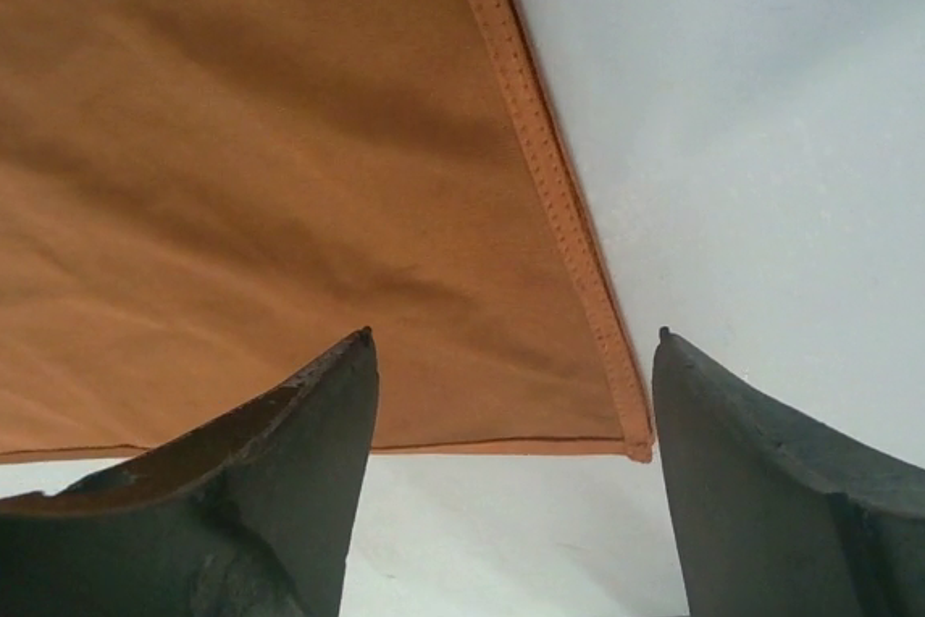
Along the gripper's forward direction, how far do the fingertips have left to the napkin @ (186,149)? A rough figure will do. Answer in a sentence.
The fingertips would draw even with the napkin @ (186,149) after a forward move of 6 cm.
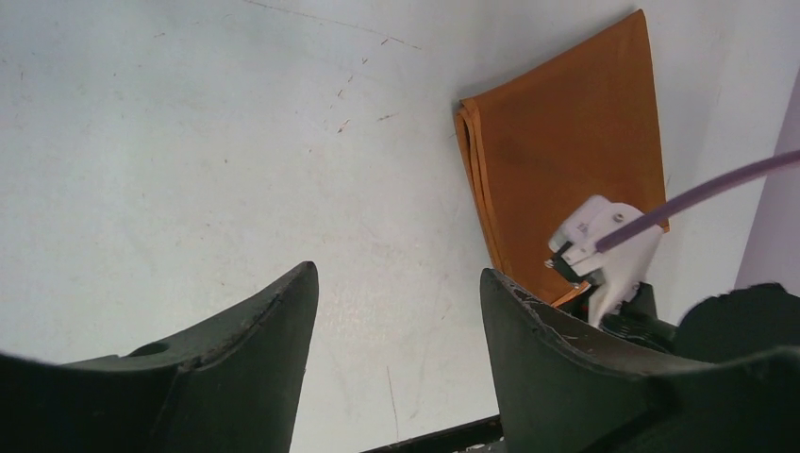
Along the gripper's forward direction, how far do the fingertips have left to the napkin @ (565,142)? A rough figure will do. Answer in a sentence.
The fingertips would draw even with the napkin @ (565,142) after a forward move of 21 cm.
